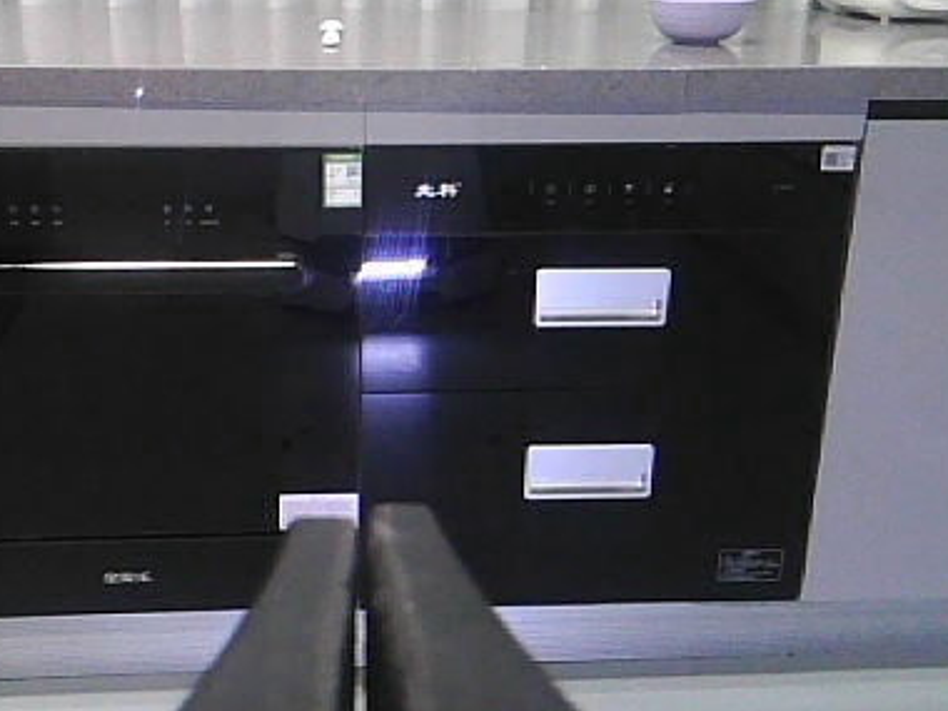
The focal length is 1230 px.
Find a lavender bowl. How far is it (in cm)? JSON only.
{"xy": [689, 16], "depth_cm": 154.2}
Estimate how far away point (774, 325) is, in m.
1.516
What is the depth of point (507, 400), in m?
1.532
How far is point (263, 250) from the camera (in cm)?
142.5
